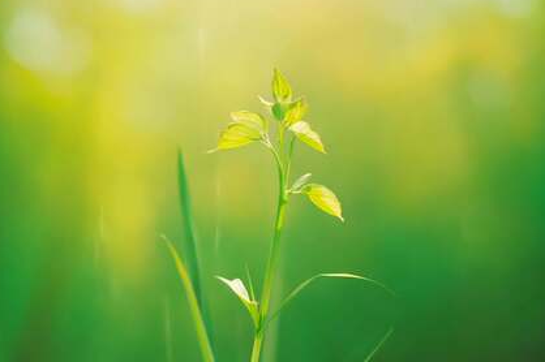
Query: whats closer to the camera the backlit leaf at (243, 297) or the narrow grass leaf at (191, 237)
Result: backlit leaf
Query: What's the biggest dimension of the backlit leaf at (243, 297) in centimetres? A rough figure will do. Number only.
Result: 2
